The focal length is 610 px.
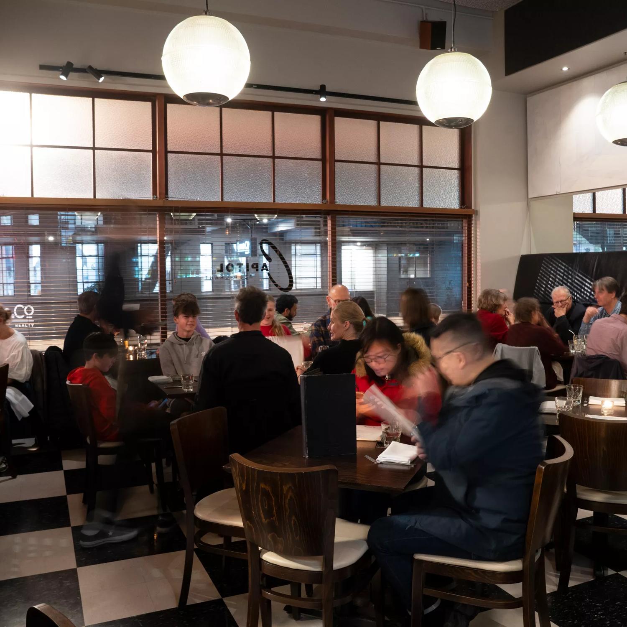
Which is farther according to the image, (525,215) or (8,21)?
(525,215)

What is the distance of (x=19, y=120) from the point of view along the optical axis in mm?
5414

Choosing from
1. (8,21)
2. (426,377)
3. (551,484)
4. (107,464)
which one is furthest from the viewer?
(8,21)

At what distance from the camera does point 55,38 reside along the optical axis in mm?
5312

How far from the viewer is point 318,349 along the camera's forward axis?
5.27 meters

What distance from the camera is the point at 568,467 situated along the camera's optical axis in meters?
1.99

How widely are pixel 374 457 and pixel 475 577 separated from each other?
594 mm

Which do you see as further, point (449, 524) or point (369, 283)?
point (369, 283)

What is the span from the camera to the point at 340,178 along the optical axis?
6.49 m

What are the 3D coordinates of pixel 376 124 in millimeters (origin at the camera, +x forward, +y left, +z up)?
(6652, -685, 2046)

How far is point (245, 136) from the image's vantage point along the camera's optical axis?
20.2 feet

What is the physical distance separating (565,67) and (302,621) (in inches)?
231

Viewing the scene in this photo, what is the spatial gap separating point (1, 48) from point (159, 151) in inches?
59.5

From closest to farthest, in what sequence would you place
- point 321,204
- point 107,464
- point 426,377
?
point 426,377 < point 107,464 < point 321,204

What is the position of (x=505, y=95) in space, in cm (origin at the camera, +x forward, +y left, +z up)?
(699, -218, 248)

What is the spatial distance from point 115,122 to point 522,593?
206 inches

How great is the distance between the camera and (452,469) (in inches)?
79.0

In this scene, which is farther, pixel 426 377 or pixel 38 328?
pixel 38 328

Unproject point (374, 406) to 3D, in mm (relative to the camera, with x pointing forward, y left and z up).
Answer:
(2688, -268, -408)

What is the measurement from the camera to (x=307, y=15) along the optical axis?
5.79 m

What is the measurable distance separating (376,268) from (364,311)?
1262mm

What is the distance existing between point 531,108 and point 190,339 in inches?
192

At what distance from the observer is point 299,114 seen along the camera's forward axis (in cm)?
635
